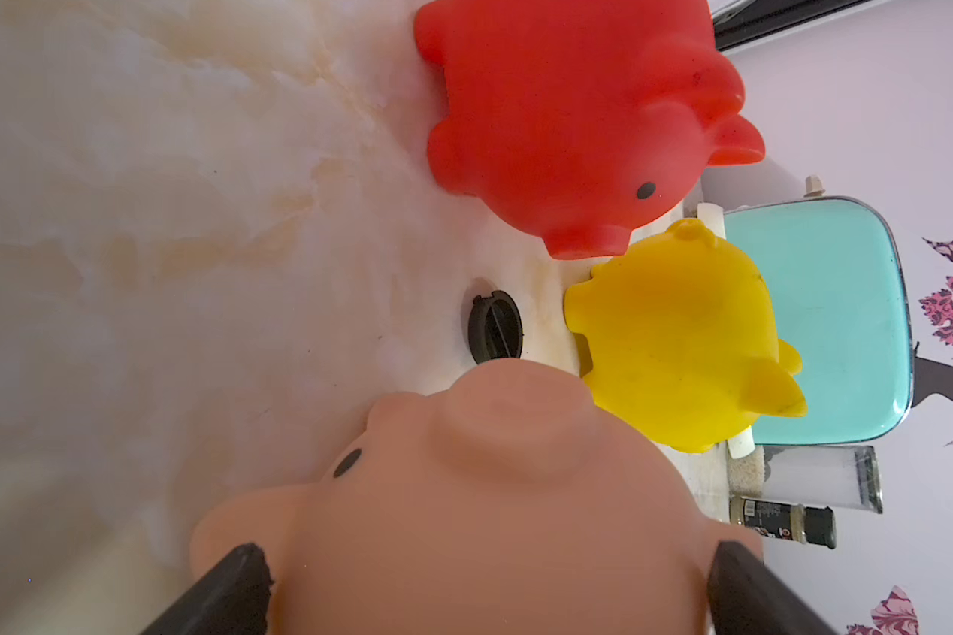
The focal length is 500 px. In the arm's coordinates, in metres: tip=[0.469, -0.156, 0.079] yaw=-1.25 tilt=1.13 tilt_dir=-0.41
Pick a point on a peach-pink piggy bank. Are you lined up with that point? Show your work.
Peach-pink piggy bank: at (496, 453)
Spot straight below the gripper: (481, 575)
Gap right in the picture: about -0.003 m
Gap up in the picture: about 0.021 m
Picture right, in the arm's axes = (cos(yaw), sin(yaw)) = (cos(-1.25), sin(-1.25)) = (0.315, -0.949)
Picture up, in the arm's axes = (-sin(yaw), cos(yaw)) = (0.949, 0.315)
Move = gap right * picture right + gap up * picture up = -0.003 * (0.315, -0.949) + 0.021 * (0.949, 0.315) = (0.019, 0.009) m
New position = tip + move = (0.469, -0.156) + (0.019, 0.009) = (0.488, -0.147) m
Distance to move = sqrt(0.019^2 + 0.009^2) = 0.021 m
Lined up (within 0.02 m)? 0.021 >= 0.02, so no
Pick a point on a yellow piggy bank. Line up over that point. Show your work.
Yellow piggy bank: at (676, 340)
Spot straight below the gripper: (481, 575)
Gap right in the picture: about 0.181 m
Gap up in the picture: about 0.068 m
Picture right, in the arm's axes = (cos(yaw), sin(yaw)) = (cos(-1.25), sin(-1.25)) = (0.315, -0.949)
Picture up, in the arm's axes = (-sin(yaw), cos(yaw)) = (0.949, 0.315)
Move = gap right * picture right + gap up * picture up = 0.181 * (0.315, -0.949) + 0.068 * (0.949, 0.315) = (0.122, -0.150) m
New position = tip + move = (0.469, -0.156) + (0.122, -0.150) = (0.591, -0.306) m
Distance to move = sqrt(0.122^2 + (-0.150)^2) = 0.193 m
Lined up to begin with (within 0.02 m)? 0.193 >= 0.02, so no
